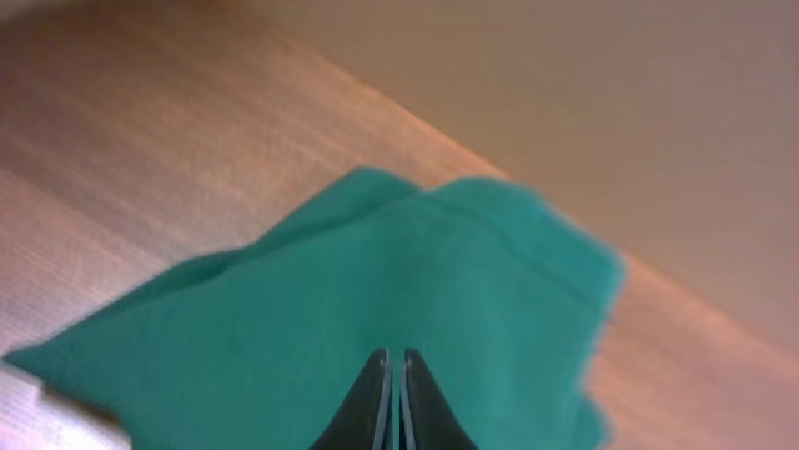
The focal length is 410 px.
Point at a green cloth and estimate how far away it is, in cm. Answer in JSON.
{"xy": [451, 270], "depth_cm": 29.6}
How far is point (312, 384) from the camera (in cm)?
22.9
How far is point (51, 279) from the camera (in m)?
0.219
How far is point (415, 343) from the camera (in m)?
0.262
